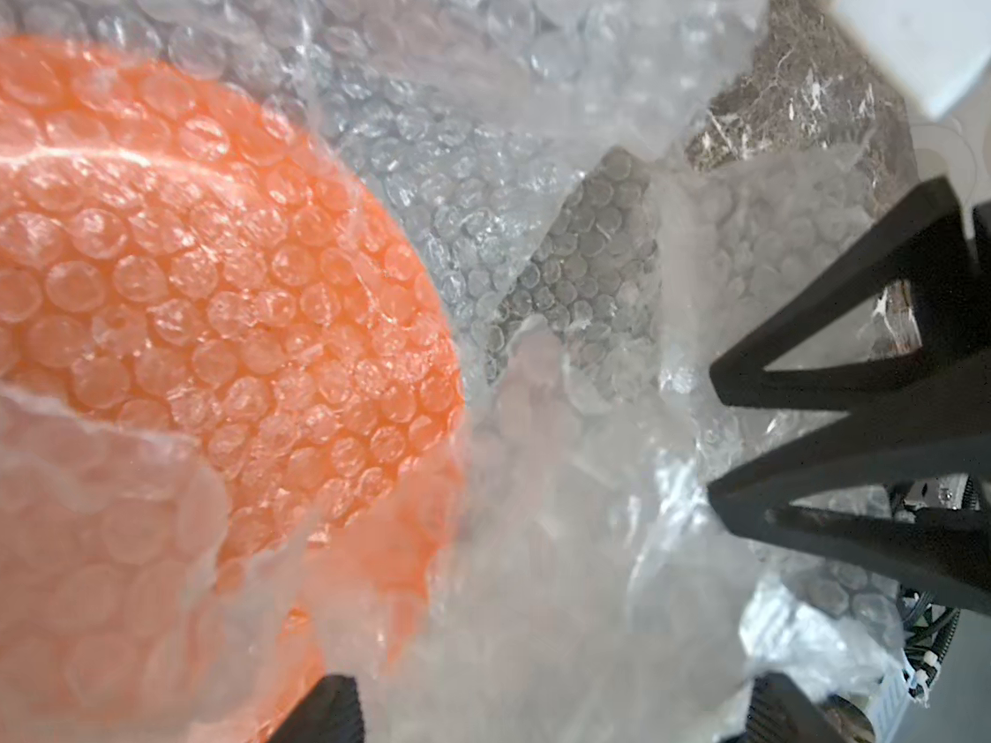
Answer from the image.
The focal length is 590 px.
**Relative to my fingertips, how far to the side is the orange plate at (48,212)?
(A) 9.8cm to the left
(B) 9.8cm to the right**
A

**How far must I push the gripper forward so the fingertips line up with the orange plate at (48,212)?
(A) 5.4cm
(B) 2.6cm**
A

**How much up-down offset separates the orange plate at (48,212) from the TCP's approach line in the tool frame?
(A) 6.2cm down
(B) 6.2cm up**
B

